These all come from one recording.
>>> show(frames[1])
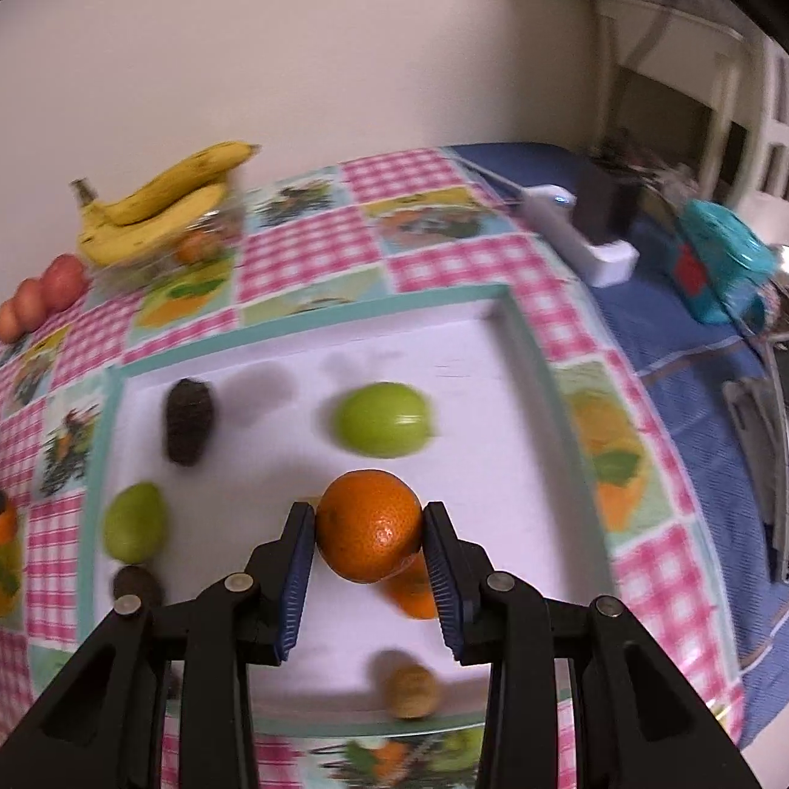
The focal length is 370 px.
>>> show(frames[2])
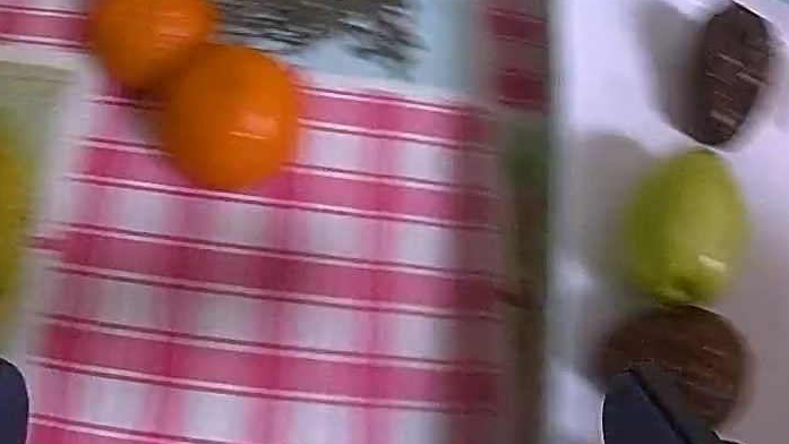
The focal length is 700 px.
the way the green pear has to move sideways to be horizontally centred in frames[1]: right.
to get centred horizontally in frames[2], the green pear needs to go left.
